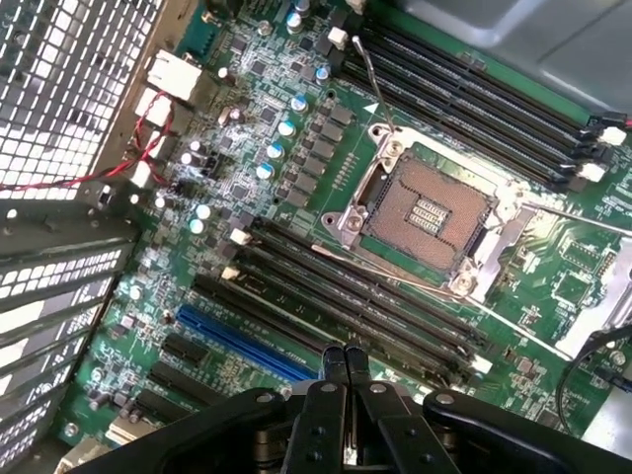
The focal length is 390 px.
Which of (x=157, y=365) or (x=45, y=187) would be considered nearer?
(x=45, y=187)

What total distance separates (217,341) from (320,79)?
15.7 centimetres

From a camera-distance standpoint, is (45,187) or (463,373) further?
(463,373)

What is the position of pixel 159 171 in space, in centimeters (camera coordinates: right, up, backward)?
(-9.0, 4.0, -22.2)

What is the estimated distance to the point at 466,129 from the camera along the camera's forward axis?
0.209 meters

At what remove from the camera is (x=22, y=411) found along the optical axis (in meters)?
0.204

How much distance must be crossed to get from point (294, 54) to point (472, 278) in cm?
15.9

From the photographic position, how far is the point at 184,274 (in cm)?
23.0

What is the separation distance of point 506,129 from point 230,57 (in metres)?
0.157

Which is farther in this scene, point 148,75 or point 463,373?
point 463,373

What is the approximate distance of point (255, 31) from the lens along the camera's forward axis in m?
0.215

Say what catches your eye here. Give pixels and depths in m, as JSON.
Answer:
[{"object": "empty socket", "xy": [426, 212], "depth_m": 0.217}]

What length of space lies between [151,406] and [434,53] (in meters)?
0.258

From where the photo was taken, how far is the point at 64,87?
0.150 meters

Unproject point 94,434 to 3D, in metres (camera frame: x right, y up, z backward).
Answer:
(-0.140, -0.122, -0.243)

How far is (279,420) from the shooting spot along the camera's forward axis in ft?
0.324

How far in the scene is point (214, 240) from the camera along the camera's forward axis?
0.227 metres

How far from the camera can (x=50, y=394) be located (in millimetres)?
225
